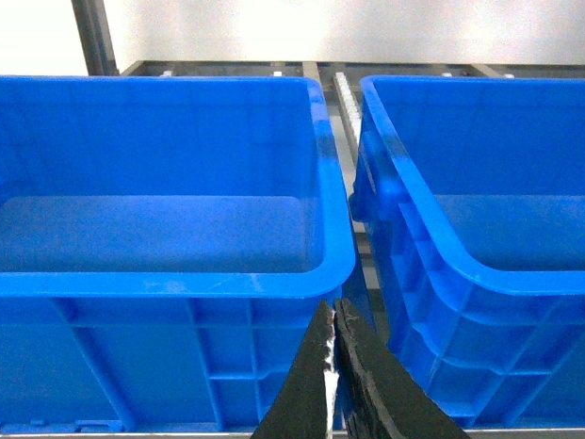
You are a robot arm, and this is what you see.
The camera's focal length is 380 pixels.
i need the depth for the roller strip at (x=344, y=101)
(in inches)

33.3

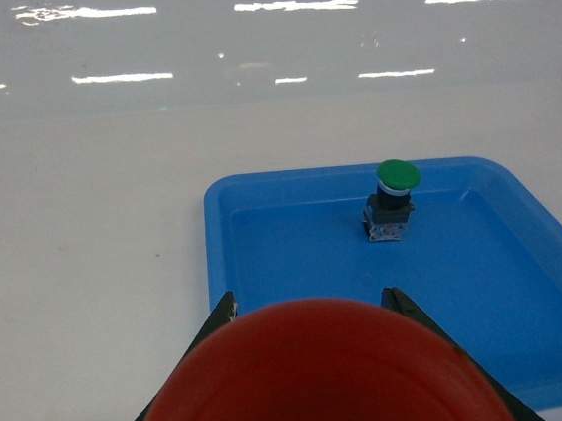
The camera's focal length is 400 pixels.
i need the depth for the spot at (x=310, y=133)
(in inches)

21.5

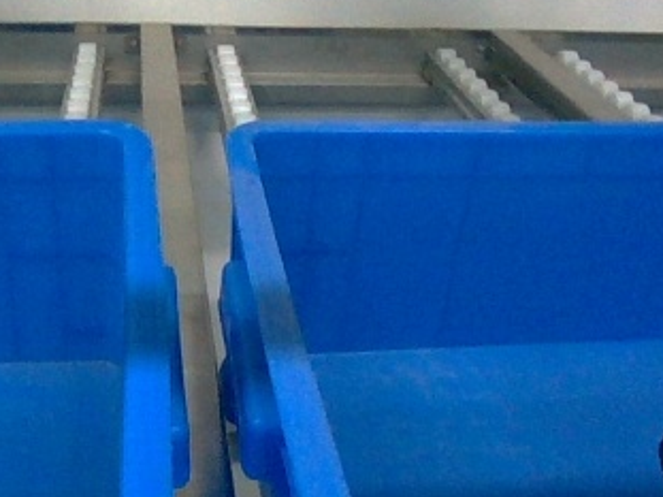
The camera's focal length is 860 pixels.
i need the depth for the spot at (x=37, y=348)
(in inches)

19.3

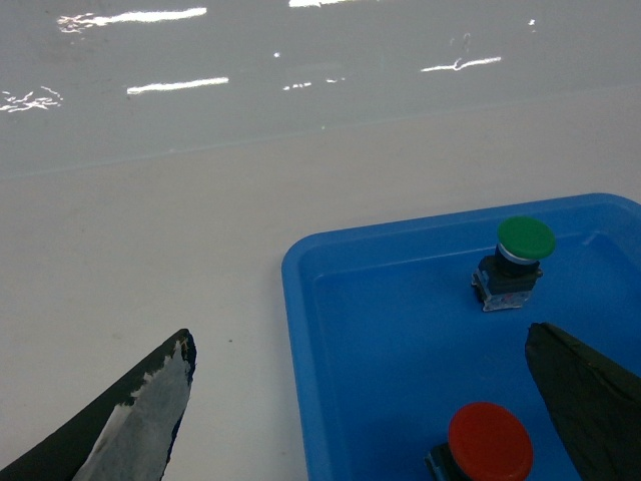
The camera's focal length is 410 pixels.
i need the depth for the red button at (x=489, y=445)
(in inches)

7.3

